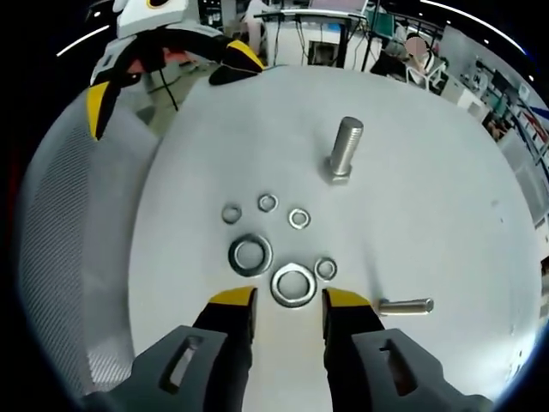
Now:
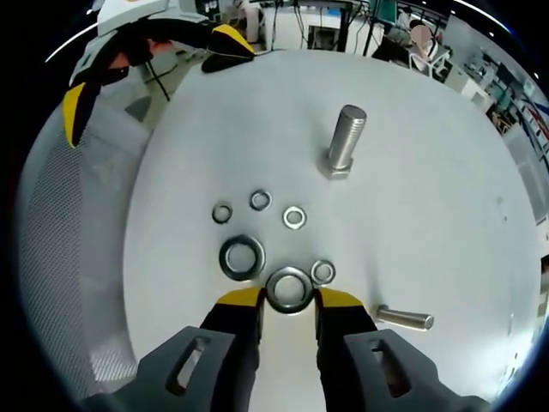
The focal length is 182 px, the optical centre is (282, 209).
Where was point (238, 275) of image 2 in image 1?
[246, 272]
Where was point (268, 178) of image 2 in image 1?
[274, 183]
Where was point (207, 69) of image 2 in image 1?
[214, 82]
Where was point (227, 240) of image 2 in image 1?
[236, 239]
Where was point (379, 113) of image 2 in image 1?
[376, 124]
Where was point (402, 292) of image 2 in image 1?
[402, 288]
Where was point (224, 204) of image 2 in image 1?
[234, 206]
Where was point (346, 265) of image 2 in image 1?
[347, 262]
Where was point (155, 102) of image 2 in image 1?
[160, 112]
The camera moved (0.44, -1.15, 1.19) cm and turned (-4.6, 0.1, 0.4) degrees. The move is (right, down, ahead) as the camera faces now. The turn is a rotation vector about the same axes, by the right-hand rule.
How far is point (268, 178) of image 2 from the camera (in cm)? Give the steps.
Same point in image 1: (274, 183)
Lens distortion: small
Corrected for the turn = (274, 183) rotated by (4.6, -0.1, -0.4) degrees = (273, 168)
Disparity in y = 168 - 178 = -10 px
Pixels from centre = 168 - 209 = -41 px
Depth = (focal length * move down - pixels from centre * move ahead) / disparity = (182 * (-1.15) - (-41) * 1.19) / (-10) = (-209.3 - (-48.79)) / (-10) = -160.51 / (-10) = 16.1 cm
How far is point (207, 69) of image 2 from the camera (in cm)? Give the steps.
Same point in image 1: (214, 82)
Lens distortion: too large to triangulate
Depth ~ 25.8 cm
